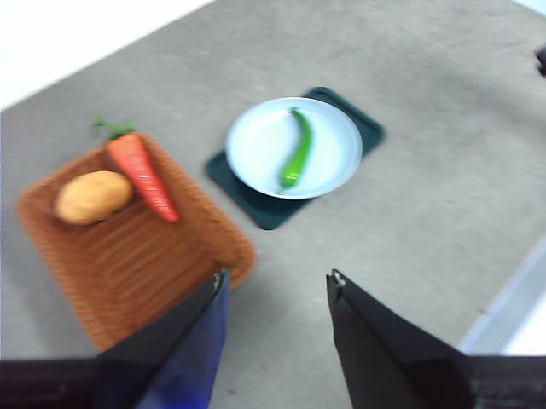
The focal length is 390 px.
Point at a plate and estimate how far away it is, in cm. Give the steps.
Position in the image: (264, 135)
Edges: (226, 148), (362, 148)
Size in pixels = 362 - 226 = 136 px
Real size ~ 21.3 cm
Distance from the camera = focal length * real size / size in pixels = 390 * 21.3 / 136 = 61.1 cm
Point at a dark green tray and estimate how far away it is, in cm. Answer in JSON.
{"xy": [270, 212], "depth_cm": 56.0}
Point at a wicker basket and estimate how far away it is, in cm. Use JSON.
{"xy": [122, 268], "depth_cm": 50.8}
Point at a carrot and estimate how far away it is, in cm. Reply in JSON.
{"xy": [125, 148], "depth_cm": 53.3}
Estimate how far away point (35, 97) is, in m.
0.695
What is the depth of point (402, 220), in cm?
55.4
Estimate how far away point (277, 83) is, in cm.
70.5
